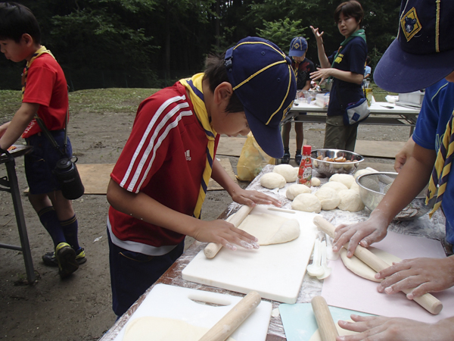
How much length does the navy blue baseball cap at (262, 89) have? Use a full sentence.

Measured along its longest side, the navy blue baseball cap at (262, 89) is about 9.6 inches.

